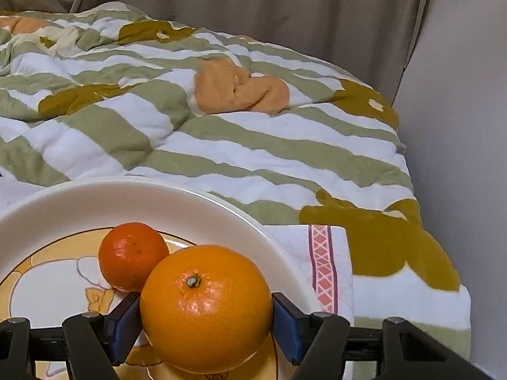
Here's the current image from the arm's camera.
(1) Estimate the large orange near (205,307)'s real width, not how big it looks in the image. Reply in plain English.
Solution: Maybe 5.0 centimetres.
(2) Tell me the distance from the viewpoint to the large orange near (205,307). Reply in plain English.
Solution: About 11.4 centimetres from the camera.
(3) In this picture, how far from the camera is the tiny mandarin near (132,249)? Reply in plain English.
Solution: The depth is 16.6 centimetres.
